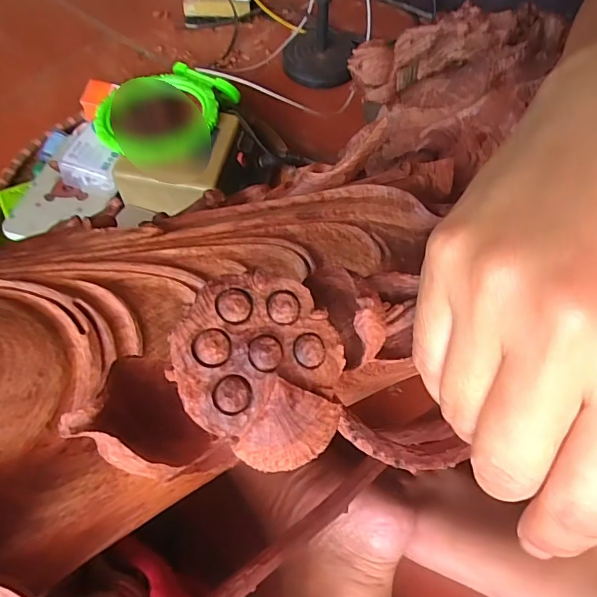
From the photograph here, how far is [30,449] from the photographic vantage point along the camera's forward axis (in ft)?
0.446

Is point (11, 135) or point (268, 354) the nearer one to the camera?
point (268, 354)

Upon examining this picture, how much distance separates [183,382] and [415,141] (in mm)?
272

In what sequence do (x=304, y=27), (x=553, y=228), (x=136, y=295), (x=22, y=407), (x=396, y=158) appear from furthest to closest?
1. (x=304, y=27)
2. (x=396, y=158)
3. (x=136, y=295)
4. (x=22, y=407)
5. (x=553, y=228)

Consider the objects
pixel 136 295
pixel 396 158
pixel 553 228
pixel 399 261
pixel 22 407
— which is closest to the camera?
pixel 553 228

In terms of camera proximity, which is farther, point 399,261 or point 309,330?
point 399,261

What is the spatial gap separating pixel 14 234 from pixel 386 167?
35.1 cm

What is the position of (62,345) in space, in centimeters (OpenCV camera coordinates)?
(-7.6, 1.5, 14.7)

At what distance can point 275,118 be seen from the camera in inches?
22.52

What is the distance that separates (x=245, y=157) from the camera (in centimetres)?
49.5

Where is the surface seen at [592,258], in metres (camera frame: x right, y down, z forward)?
(0.062, -0.008, 0.096)

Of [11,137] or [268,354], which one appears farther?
[11,137]

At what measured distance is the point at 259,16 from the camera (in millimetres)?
697

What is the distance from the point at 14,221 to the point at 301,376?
43.6cm

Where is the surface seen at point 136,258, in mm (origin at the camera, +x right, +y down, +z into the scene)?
(-61, -15, 173)

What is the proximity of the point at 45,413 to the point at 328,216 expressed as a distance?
134mm

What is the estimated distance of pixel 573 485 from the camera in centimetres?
10.7

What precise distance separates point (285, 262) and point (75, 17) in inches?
28.53

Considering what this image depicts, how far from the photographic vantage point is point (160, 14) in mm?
694

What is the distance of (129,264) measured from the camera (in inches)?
6.69

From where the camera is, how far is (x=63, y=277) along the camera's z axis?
0.523 feet

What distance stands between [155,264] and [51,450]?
0.234ft

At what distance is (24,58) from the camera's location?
64.9 cm
